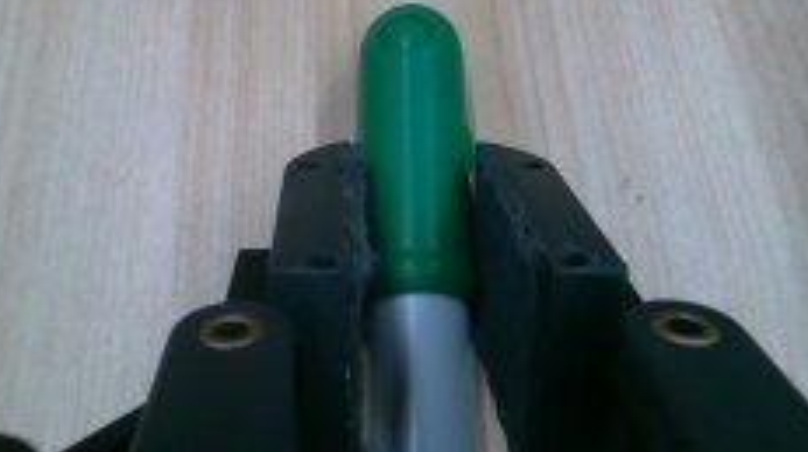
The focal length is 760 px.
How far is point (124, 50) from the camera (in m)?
0.128
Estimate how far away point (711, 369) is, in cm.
6.0
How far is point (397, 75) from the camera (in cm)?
9.8
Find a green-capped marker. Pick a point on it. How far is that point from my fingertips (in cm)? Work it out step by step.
Where the fingertips would meet: at (412, 199), depth ≈ 11.2 cm
Green-capped marker: at (417, 155), depth ≈ 9.3 cm
Ahead = object depth - fingertip depth = 9.3 - 11.2 = -1.9 cm
Right of the fingertips ≈ -0.1 cm
Down from the fingertips ≈ -0.6 cm
Distance = √(ahead² + right² + down²) = √((-1.9)² + (-0.1)² + (-0.6)²) = 2.0 cm
